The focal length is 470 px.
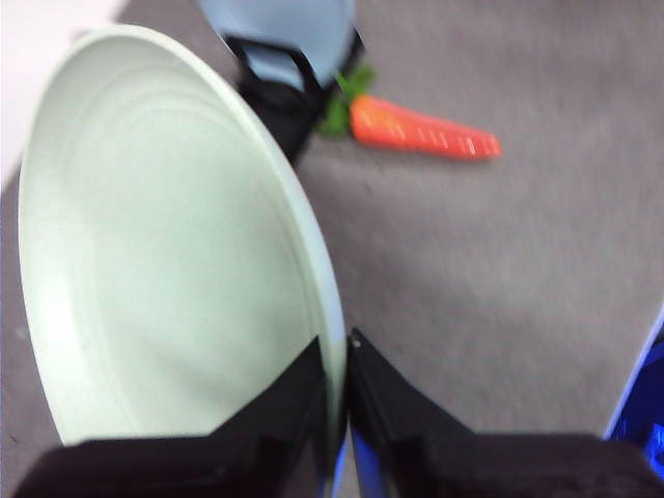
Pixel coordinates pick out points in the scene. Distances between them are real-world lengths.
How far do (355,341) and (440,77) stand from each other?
1.306 feet

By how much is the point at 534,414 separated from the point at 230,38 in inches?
17.34

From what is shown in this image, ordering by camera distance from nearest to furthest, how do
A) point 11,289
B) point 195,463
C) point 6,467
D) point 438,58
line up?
point 195,463
point 438,58
point 6,467
point 11,289

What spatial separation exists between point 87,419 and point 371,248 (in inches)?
10.77

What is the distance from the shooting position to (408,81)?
470 mm

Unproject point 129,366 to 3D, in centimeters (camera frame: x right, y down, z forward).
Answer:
(-9.3, 5.2, 20.8)

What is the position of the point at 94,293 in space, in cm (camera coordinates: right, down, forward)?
(-11.3, 2.0, 21.8)

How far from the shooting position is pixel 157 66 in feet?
0.509

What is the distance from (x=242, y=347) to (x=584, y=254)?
294 mm

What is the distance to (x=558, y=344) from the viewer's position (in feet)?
1.144

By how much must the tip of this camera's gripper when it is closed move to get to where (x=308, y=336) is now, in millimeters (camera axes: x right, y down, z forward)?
(-11, -3, 21)

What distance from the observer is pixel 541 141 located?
0.401m

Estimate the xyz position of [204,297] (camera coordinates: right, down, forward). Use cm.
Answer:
(-5.1, 1.8, 17.8)

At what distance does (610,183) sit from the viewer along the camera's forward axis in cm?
37.0

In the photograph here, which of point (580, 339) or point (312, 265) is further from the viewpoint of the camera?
point (580, 339)

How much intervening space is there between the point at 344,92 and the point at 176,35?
29.9cm

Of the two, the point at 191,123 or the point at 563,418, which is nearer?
the point at 191,123

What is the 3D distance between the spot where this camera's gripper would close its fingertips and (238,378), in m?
0.066

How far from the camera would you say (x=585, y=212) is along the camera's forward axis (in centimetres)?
37.0

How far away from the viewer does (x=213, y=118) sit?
0.498ft

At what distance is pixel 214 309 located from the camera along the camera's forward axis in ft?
0.576

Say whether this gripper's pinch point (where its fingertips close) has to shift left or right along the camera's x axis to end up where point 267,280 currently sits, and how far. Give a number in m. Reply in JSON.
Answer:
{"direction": "left", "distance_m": 0.025}

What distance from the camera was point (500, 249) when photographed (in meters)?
0.386

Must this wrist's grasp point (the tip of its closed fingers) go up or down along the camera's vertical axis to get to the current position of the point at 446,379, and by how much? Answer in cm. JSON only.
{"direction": "down", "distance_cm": 7.2}

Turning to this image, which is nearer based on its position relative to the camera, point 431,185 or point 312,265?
point 312,265

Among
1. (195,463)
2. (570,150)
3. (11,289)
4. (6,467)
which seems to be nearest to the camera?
(195,463)
